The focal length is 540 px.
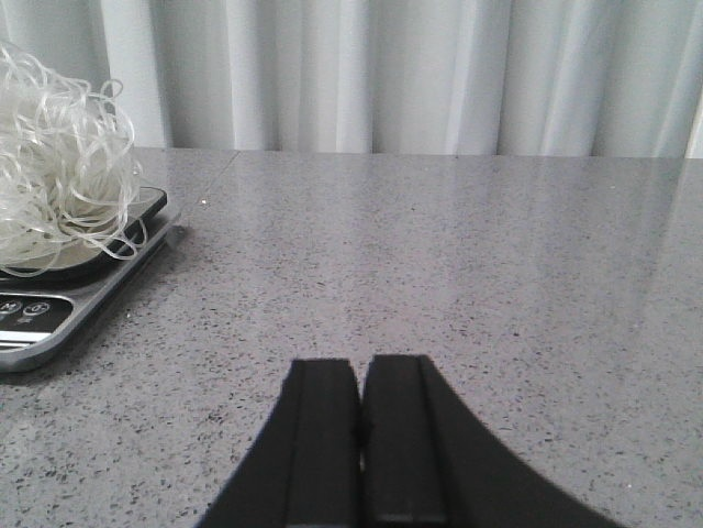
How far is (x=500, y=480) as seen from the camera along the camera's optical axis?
6.9cm

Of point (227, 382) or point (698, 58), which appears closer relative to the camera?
point (227, 382)

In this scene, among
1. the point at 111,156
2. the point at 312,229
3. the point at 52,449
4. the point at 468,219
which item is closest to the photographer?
the point at 52,449

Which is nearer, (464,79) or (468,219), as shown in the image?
(468,219)

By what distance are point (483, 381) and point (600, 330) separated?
93 mm

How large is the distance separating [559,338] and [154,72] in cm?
56.2

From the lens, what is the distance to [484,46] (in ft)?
2.148

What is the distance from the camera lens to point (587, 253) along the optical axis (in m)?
0.419

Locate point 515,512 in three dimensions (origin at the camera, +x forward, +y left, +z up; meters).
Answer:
(0.063, -0.019, -0.030)

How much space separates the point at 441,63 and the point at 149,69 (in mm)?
355

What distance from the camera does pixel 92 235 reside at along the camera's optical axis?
328 mm

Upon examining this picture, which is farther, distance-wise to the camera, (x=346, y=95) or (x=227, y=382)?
(x=346, y=95)

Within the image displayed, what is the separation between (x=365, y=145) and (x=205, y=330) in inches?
17.55

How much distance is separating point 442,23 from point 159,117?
366mm

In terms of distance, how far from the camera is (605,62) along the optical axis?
66.9cm

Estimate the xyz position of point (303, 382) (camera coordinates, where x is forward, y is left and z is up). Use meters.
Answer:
(0.097, 0.008, -0.023)

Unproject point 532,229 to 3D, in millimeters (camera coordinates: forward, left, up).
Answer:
(463, -157, 19)

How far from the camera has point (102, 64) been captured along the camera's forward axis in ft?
2.278

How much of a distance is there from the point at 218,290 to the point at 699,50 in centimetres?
65.0

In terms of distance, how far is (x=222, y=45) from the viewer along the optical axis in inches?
26.22

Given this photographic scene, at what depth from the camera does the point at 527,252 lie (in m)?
0.419

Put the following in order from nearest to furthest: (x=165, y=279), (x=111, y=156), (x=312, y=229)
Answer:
1. (x=111, y=156)
2. (x=165, y=279)
3. (x=312, y=229)

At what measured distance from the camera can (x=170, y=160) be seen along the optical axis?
641 mm
